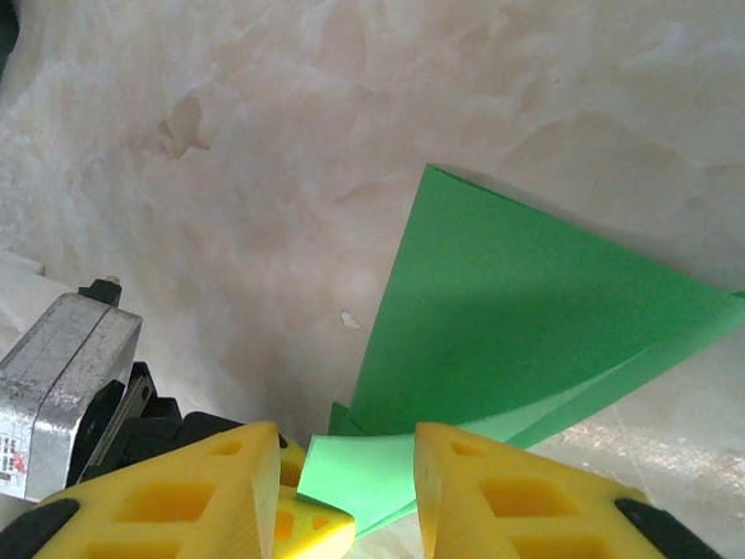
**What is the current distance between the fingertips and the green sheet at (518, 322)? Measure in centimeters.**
6.9 cm.

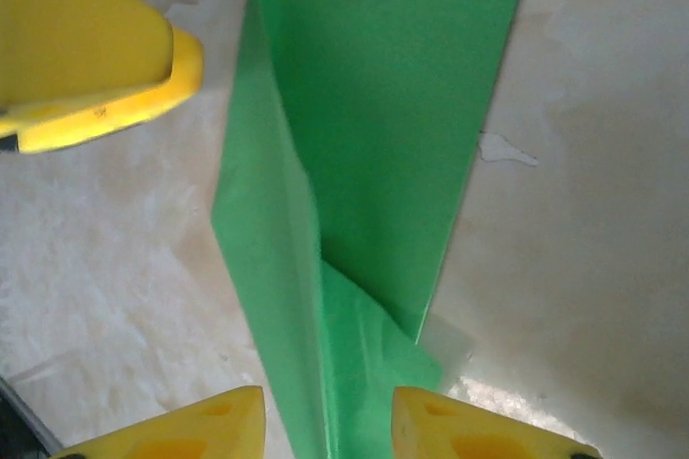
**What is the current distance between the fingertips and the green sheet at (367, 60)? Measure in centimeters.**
9.6 cm.

